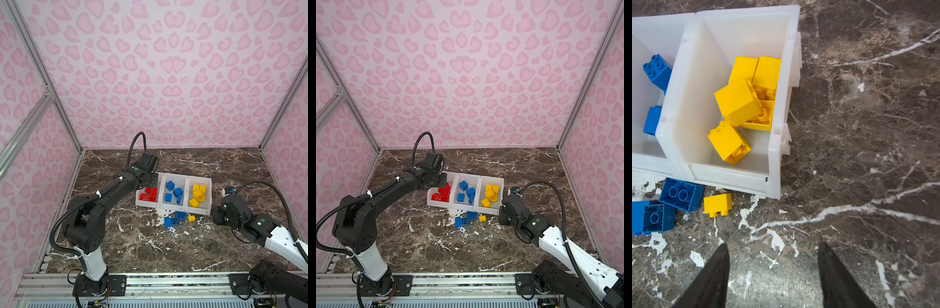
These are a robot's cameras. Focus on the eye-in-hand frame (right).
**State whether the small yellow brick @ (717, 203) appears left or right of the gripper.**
left

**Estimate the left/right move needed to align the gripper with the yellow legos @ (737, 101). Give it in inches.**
1.4 inches left

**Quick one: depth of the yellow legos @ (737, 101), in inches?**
~7.4 inches

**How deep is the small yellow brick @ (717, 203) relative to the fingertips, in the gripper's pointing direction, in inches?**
~4.2 inches

